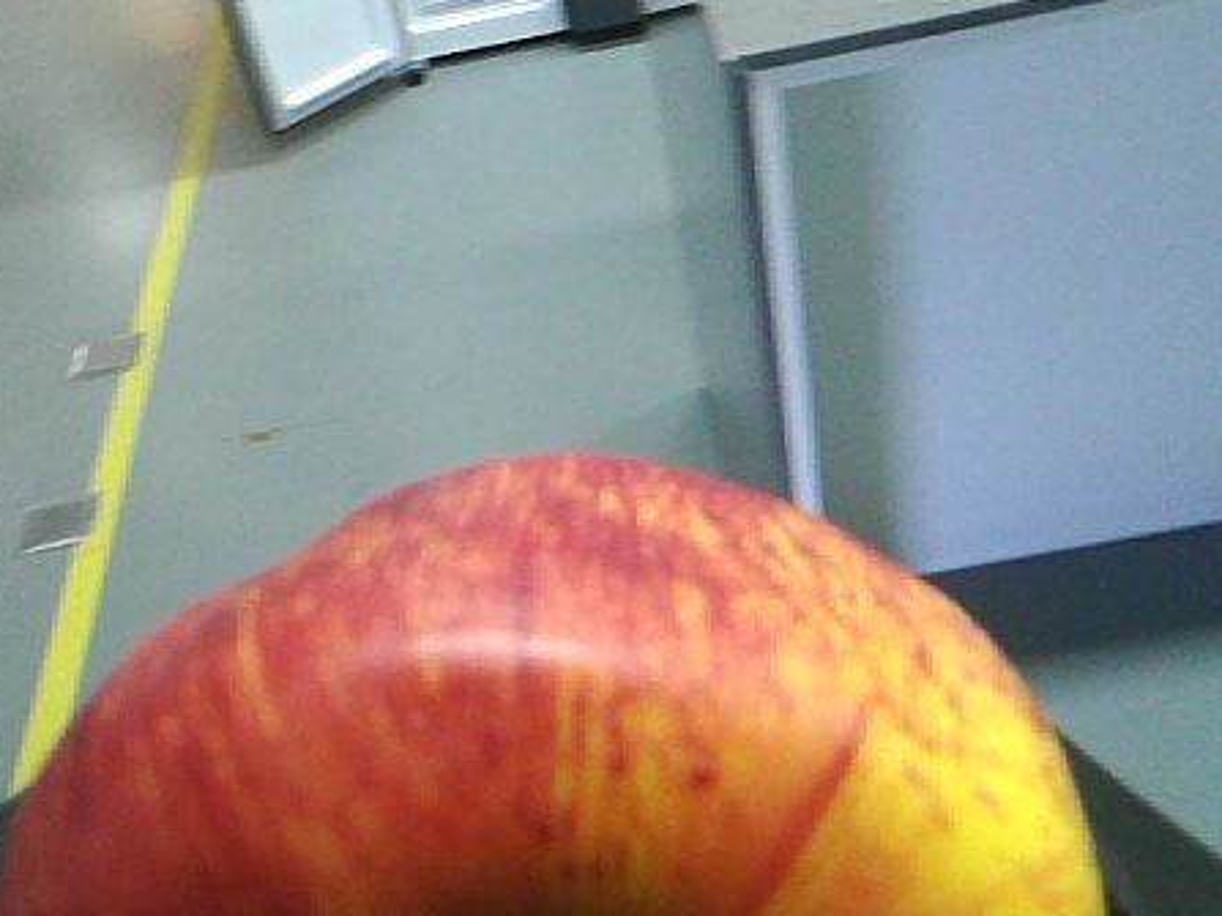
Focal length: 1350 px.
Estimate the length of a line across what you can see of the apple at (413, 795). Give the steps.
Physical size: about 6.7 cm
Edges: (28, 795), (1075, 795)
Apparent size = 1075 - 28 = 1047 px
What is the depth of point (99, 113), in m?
3.350
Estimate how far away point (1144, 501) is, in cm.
168.7
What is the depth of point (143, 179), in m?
3.042
